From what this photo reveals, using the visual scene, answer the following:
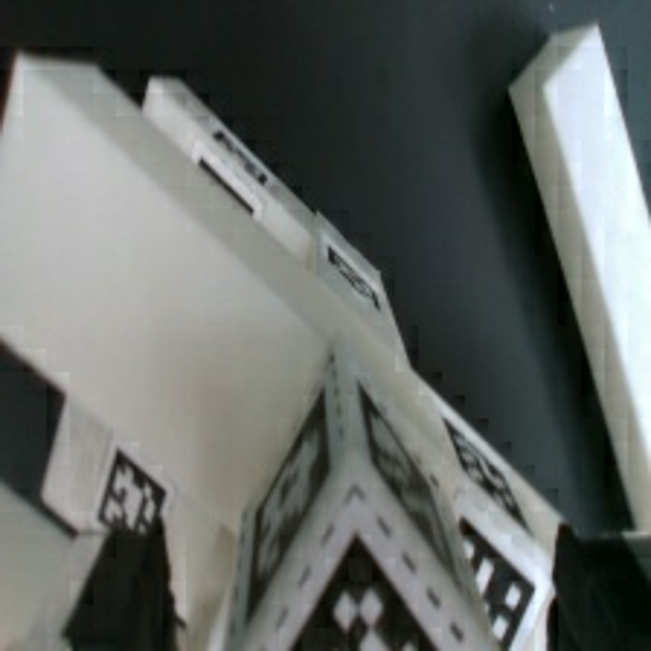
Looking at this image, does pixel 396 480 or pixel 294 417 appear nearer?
pixel 396 480

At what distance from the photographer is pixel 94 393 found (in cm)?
9.0

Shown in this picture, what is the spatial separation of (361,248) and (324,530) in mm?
134

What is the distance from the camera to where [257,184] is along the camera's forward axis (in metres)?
0.160

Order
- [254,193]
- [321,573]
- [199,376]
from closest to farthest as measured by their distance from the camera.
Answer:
1. [321,573]
2. [199,376]
3. [254,193]

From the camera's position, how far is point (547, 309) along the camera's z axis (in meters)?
0.197

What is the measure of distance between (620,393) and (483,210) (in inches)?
2.57

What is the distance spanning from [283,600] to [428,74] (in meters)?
0.148

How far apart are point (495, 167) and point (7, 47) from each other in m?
0.193

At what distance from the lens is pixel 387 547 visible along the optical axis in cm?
6.2

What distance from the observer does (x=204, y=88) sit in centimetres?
18.0

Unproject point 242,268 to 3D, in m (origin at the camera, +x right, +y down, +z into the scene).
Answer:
(-0.017, -0.006, 0.089)

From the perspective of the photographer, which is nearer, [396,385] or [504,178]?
[396,385]

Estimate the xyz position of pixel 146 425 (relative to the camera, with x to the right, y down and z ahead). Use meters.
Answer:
(-0.036, 0.012, 0.091)

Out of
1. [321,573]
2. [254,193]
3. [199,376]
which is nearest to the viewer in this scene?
[321,573]

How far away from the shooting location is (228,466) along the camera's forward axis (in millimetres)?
94

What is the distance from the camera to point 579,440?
206 mm

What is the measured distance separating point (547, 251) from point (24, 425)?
0.227 metres

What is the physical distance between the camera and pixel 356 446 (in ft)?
0.208

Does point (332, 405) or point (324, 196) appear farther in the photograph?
point (324, 196)

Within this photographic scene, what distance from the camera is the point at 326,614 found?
6.3cm

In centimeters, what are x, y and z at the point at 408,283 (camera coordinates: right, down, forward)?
(3.3, -0.9, 19.4)

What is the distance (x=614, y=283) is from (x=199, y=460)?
0.484 feet
